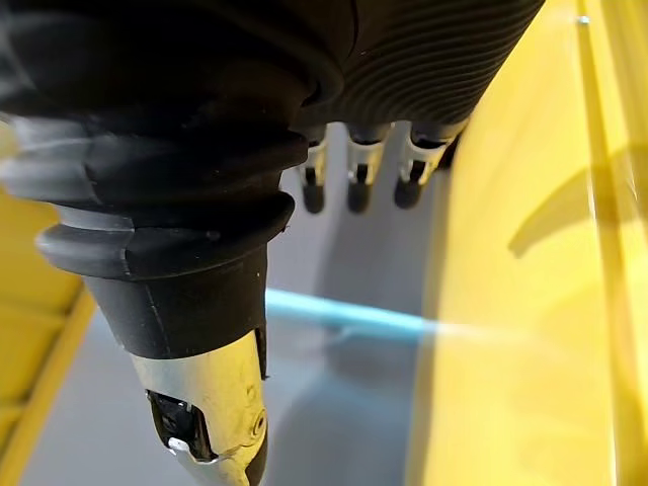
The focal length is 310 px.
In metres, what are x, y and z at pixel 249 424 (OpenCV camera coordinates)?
(-0.020, 0.051, 0.091)

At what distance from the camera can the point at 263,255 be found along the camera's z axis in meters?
0.076

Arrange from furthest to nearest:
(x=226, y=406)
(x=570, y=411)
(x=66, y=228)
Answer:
(x=570, y=411) > (x=226, y=406) > (x=66, y=228)

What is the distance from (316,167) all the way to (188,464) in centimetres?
12.0

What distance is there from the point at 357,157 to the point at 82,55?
12.5cm

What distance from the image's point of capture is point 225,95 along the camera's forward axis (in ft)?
0.158

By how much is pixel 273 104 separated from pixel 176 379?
67mm

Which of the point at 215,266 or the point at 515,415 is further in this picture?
the point at 515,415

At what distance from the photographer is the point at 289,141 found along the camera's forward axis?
0.062 m

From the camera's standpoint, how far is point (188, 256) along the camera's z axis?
0.058 m

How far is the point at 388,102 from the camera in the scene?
0.087 metres

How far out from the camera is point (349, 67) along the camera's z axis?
70 mm

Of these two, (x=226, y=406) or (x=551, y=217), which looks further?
(x=551, y=217)

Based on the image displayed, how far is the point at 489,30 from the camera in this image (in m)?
0.066

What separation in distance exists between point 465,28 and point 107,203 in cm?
7.9

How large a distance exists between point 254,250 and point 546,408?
0.175 metres

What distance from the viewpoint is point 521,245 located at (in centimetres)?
20.4

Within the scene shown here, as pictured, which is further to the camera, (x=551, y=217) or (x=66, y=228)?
(x=551, y=217)

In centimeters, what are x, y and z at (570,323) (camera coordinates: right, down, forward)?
(12.2, 3.3, 14.7)

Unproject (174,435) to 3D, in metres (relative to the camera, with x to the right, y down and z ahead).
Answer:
(-0.039, 0.050, 0.084)

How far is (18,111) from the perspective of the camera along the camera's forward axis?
0.149 ft

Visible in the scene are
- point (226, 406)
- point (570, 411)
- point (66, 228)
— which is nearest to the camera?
point (66, 228)

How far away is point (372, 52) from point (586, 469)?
17.0 cm
